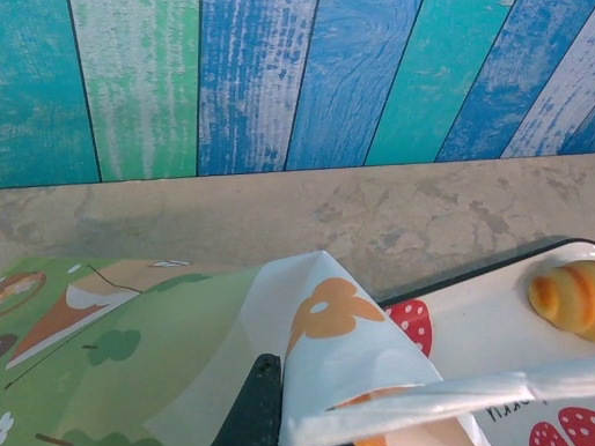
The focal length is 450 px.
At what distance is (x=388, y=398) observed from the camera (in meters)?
0.07

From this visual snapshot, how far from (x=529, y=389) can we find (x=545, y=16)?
1.561 feet

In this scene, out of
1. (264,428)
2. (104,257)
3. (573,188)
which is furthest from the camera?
(573,188)

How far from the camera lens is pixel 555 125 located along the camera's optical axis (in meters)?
0.56

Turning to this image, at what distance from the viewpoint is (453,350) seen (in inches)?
14.45

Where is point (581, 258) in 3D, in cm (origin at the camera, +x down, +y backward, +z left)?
(3.5, -45.1, -27.9)

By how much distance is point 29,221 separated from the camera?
1.232ft

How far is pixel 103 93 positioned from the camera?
375 millimetres

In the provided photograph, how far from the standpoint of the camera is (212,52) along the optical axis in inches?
14.79

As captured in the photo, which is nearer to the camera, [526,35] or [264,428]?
[264,428]

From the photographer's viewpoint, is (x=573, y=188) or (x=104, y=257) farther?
(x=573, y=188)

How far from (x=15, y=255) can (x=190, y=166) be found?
178 millimetres

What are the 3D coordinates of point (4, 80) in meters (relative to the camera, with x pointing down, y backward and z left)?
(-0.112, -0.343, 0.231)

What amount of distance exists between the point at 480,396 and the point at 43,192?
1.382ft

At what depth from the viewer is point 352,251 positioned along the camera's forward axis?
0.42 meters

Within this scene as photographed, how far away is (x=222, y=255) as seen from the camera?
0.39 metres

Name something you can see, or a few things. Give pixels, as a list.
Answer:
- smooth paper bag [140,383]

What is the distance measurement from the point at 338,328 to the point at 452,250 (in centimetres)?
37.8
